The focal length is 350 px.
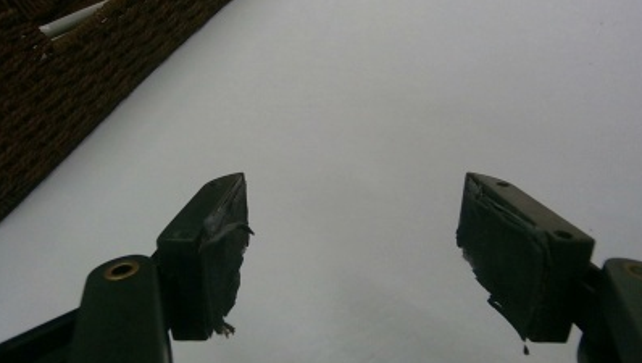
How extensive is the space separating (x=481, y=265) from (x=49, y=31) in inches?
13.13

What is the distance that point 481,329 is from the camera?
0.527 feet

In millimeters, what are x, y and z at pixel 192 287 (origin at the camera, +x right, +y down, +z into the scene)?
(-25, 21, 70)

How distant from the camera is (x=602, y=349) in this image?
0.205 feet

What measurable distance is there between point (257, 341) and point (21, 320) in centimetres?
17.3

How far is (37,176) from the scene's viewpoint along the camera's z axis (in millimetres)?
298

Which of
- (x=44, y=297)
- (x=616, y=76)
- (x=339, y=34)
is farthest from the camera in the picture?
(x=339, y=34)

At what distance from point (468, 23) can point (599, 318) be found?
254mm

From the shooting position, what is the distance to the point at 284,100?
274 mm

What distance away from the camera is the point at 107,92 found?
1.035 ft

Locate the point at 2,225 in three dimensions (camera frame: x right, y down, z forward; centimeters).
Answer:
(-26.1, 3.6, 28.8)

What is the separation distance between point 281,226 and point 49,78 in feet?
0.750

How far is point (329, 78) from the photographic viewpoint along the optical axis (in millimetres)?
273

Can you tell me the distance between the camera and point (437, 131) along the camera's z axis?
0.221 meters

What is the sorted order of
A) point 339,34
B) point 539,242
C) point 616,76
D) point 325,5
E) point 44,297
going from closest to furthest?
point 539,242 → point 616,76 → point 44,297 → point 339,34 → point 325,5

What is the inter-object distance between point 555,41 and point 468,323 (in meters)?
0.197

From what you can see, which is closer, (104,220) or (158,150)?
(104,220)

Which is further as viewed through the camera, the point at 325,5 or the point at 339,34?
the point at 325,5

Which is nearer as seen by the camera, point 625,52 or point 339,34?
point 625,52

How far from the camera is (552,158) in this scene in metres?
0.192

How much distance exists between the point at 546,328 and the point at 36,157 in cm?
36.1

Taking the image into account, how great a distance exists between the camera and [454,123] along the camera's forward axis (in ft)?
0.724

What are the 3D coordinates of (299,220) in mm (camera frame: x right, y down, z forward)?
(-13, 24, 216)
